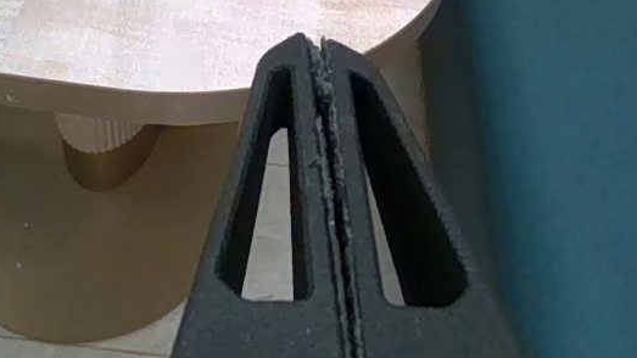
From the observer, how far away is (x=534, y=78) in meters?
0.79

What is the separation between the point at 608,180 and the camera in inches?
28.38

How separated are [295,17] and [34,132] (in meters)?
0.95

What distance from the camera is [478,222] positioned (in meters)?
0.77

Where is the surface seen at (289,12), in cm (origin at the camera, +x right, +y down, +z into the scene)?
(-1.4, -7.6, 35.0)

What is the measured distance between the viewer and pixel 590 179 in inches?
28.36

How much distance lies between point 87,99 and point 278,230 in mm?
877

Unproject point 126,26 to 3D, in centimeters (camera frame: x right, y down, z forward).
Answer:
(-8.6, -6.8, 33.2)

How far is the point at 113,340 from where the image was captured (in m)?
1.02

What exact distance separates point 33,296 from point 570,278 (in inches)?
27.67

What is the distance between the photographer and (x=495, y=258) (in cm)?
71.7

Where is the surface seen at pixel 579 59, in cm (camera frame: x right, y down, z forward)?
(26.3, -12.5, 81.5)

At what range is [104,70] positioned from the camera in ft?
1.03

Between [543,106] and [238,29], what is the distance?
497 millimetres

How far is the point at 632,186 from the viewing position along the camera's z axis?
720 mm

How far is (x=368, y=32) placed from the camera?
0.35 metres
